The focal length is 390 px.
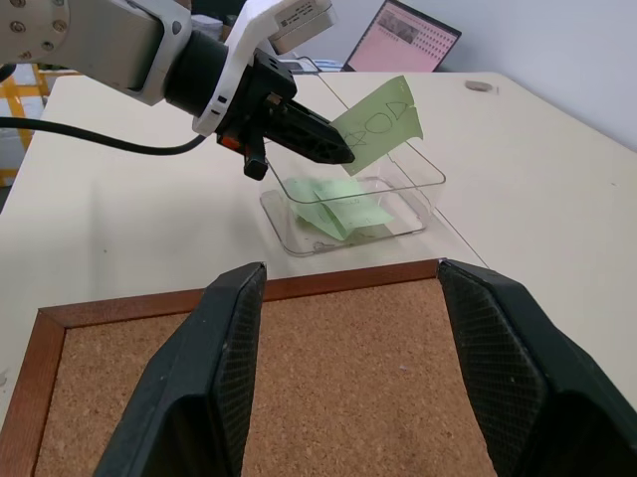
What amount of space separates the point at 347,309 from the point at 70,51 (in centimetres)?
22.3

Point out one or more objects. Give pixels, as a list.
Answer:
- clear box [423, 169]

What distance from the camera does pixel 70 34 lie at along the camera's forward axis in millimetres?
198

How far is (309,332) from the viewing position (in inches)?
9.99

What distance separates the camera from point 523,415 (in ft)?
0.204

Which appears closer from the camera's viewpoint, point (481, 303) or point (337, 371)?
point (481, 303)

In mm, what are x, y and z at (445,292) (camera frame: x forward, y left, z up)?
(99, -34, -14)

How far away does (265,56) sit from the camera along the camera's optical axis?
0.241 m

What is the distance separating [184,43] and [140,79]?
3.3 centimetres

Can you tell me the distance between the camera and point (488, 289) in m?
0.076

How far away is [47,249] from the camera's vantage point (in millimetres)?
294

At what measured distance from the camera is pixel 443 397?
229 mm

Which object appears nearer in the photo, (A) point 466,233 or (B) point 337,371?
(B) point 337,371

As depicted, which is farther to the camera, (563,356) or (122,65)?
(122,65)

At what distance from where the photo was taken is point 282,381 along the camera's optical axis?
0.225 meters

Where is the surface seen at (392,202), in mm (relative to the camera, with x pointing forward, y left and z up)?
(373, -76, 34)

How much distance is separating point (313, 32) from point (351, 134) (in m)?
0.076

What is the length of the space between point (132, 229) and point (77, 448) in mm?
178
